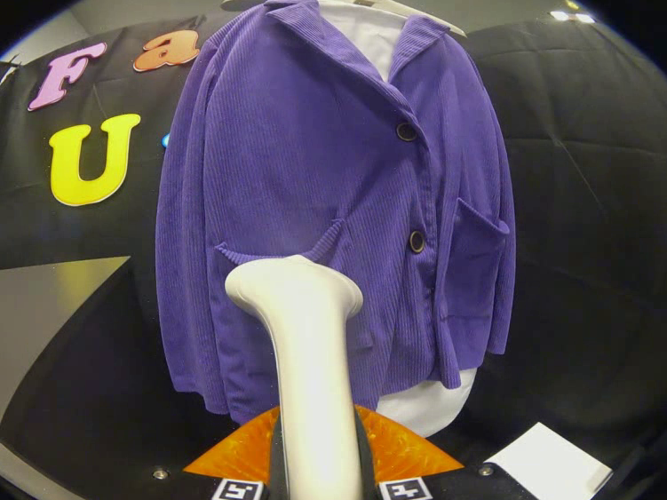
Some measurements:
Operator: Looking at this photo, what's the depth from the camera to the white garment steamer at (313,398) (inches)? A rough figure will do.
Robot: 4
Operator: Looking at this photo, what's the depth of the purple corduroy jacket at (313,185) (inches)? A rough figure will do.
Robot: 10
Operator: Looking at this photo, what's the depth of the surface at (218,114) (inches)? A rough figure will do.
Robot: 9
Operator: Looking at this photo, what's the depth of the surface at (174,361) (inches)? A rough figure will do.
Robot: 11
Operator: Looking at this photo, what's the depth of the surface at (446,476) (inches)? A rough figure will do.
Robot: 2
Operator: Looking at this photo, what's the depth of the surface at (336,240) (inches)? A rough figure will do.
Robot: 10
